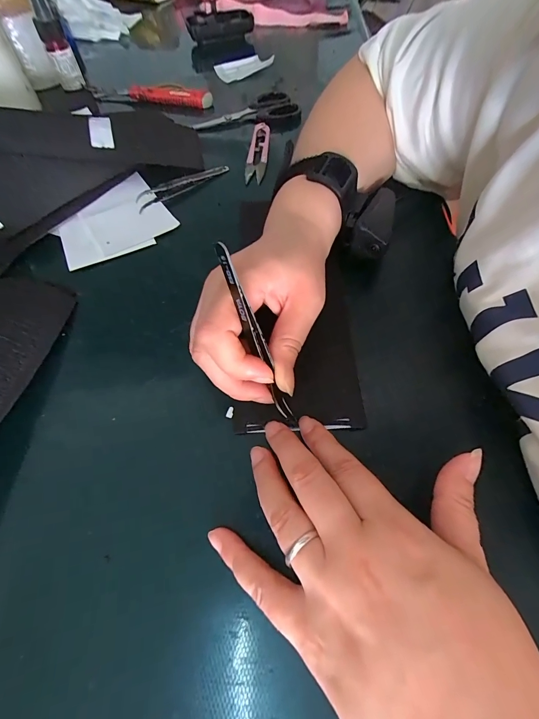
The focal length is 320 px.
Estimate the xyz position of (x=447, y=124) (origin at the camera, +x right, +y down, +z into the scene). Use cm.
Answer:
(13.6, -17.9, 24.4)

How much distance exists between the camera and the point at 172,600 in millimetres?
285

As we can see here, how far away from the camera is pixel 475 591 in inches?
4.63

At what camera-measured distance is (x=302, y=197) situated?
239 millimetres

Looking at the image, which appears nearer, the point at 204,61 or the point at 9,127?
the point at 9,127

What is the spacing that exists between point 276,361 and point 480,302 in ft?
0.448

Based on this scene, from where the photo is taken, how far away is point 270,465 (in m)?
0.180

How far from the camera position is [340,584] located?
0.125 m

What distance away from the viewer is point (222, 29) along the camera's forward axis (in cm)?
52.4

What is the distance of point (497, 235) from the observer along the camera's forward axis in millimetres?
204

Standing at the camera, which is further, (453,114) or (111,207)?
(111,207)

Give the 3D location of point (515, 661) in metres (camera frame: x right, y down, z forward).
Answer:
(0.081, 0.100, 0.105)

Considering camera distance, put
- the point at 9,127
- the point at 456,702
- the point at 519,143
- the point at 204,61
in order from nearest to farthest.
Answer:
the point at 456,702, the point at 519,143, the point at 9,127, the point at 204,61

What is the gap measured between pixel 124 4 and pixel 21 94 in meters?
0.444

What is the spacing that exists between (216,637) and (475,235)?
0.369 m

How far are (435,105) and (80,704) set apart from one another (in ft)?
1.629

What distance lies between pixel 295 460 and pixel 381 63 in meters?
0.325

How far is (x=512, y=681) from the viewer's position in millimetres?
100

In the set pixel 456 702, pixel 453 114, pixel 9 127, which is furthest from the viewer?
pixel 9 127

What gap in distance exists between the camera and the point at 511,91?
194 millimetres

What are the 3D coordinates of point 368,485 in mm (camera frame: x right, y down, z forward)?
(48, 61, 154)

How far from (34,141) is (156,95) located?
20.6 cm

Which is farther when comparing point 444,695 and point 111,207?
point 111,207
